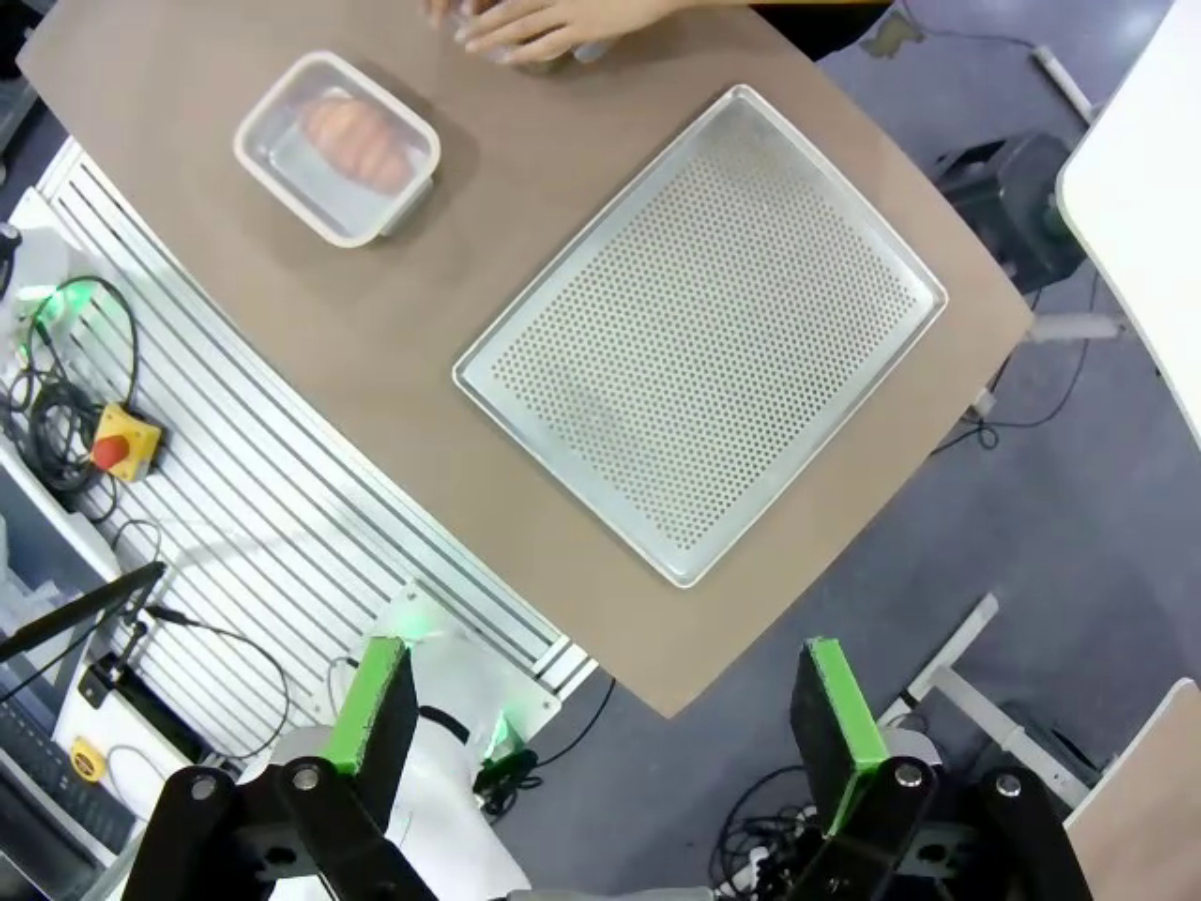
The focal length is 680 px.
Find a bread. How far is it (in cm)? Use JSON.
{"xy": [351, 132], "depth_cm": 53.9}
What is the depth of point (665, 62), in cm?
58.9
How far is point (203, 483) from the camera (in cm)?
75.6
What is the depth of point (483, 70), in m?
0.582
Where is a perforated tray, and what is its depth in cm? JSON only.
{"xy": [682, 361], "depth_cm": 62.7}
